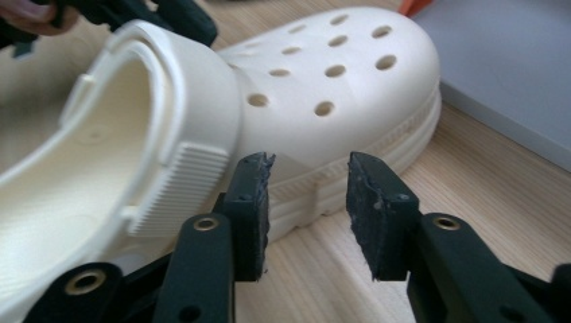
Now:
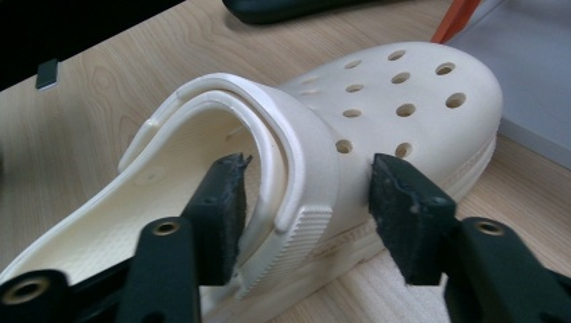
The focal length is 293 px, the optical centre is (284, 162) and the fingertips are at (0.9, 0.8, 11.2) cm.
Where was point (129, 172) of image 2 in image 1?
[70, 129]
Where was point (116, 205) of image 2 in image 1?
[60, 161]
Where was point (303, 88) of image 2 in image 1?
[242, 50]
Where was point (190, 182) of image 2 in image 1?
[136, 143]
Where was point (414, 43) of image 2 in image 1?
[359, 8]
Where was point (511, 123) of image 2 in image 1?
[460, 93]
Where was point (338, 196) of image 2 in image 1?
[238, 142]
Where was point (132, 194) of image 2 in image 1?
[77, 152]
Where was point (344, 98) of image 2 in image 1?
[277, 60]
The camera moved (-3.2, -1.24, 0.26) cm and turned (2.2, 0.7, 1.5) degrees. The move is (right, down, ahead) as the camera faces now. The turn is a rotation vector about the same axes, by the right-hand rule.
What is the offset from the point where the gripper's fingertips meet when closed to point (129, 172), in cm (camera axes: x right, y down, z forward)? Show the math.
Same point in image 1: (70, 129)
Lens distortion: small
With the camera's turn undone = (70, 129) rotated by (-2.2, -0.7, -1.5) degrees = (65, 146)
Shift in x = 65 - 129 = -64 px
Pixels from centre = 65 - 284 = -219 px
Depth = (focal length * move right - pixels from centre * move ahead) / shift = (293 * (-3.2) - (-219) * 0.26) / (-64) = (-937.6 - (-56.94)) / (-64) = -880.66 / (-64) = 13.8 cm
Right of the camera = (x - centre x) * depth / focal length = (129 - 284) * 13.8 / 293 = -7.3 cm
Down from the camera = (y - centre y) * depth / focal length = (172 - 162) * 13.8 / 293 = 0.5 cm
From the fingertips = (right, down, depth) - fingertips = (-7.3, 0.5, 13.8) - (0.9, 0.8, 11.2) = (-8.2, -0.3, 2.6) cm
Would closing now pinch that exact spot? no
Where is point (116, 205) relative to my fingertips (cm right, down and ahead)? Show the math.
Same point in image 1: (60, 161)
Lens distortion: small
With the camera's turn undone = (60, 161) rotated by (-2.2, -0.7, -1.5) degrees = (54, 178)
Shift in x = 54 - 116 = -62 px
Pixels from centre = 54 - 284 = -230 px
Depth = (focal length * move right - pixels from centre * move ahead) / shift = (293 * (-3.2) - (-230) * 0.26) / (-62) = (-937.6 - (-59.8)) / (-62) = -877.8 / (-62) = 14.2 cm
Right of the camera = (x - centre x) * depth / focal length = (116 - 284) * 14.2 / 293 = -8.1 cm
Down from the camera = (y - centre y) * depth / focal length = (205 - 162) * 14.2 / 293 = 2.1 cm
From the fingertips = (right, down, depth) - fingertips = (-8.1, 2.1, 14.2) - (0.9, 0.8, 11.2) = (-9.0, 1.3, 3.0) cm
Would closing now pinch that exact spot? no
